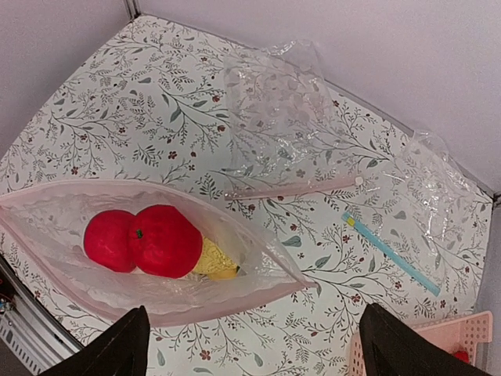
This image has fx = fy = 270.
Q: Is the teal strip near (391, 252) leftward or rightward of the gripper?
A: right
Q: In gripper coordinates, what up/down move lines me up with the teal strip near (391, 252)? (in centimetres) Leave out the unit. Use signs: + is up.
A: -20.8
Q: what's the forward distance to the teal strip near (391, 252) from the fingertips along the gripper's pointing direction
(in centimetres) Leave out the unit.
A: 27.9
